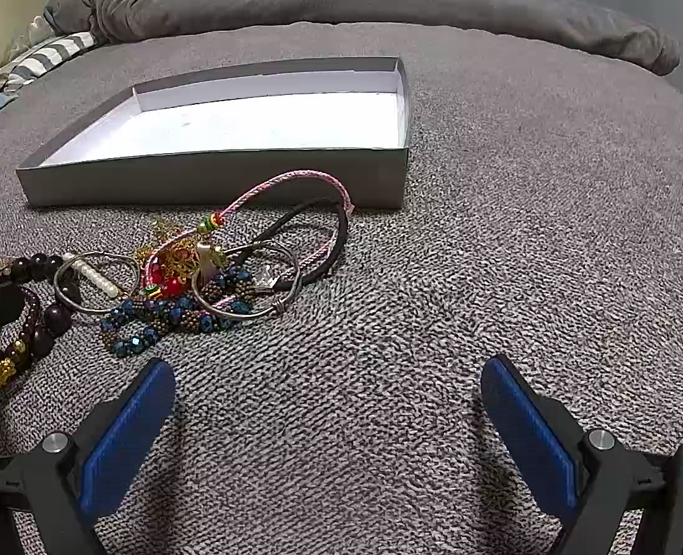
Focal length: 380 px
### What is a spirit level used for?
A spirit level is used to check whether a surface is perfectly horizontal or vertical.

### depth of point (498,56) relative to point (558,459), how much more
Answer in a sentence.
Along the optical axis, point (498,56) is offset behind point (558,459) by 16.1 inches.

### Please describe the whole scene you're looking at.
I see a wide surface covered in textured grey fabric, with an empty, shallow box that is grey outside and white inside. In front of it and to the left is a jumble of bracelets, including beaded strands, metal bangles and a pink cord. Bunched grey cloth runs along the far edge, some striped fabric is at the upper left, and my gripper fingers reach in from the bottom corners.

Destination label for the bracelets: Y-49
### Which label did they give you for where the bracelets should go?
The bracelets should go to Y-49.

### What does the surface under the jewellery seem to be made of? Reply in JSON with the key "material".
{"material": "woven or textured fabric"}

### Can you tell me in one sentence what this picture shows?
A small tangle of bracelets and beaded jewellery lies in front of an open, shallow box on a grey fabric surface, with my two blue-padded gripper fingers at the bottom of the view.

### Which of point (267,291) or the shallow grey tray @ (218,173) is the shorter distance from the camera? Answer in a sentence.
Looking at point (267,291) and the shallow grey tray @ (218,173), what sits nearer the lens is point (267,291).

